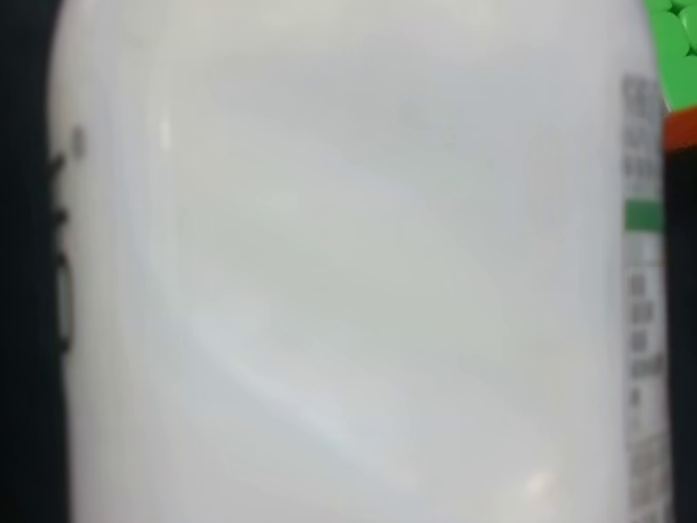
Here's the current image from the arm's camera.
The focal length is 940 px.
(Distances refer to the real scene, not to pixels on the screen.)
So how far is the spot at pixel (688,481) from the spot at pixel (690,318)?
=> 6.2 centimeters
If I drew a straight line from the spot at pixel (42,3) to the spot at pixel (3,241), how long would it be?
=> 9.3 centimeters
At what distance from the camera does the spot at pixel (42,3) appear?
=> 36.0 centimeters
